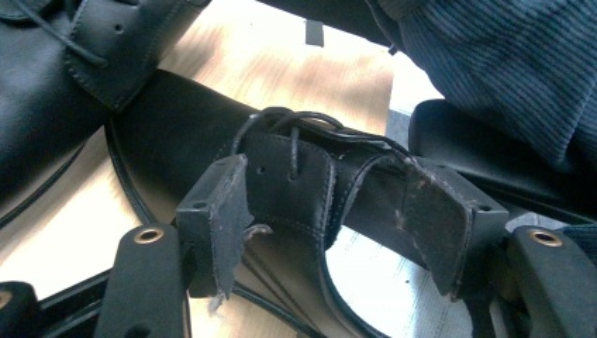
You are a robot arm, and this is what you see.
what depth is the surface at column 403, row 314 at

7.7 inches.

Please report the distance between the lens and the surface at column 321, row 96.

11.5 inches.

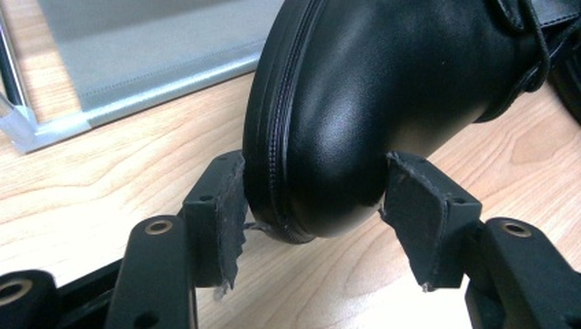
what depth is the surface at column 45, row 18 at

8.7 inches.

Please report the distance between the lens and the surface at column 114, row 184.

6.2 inches.

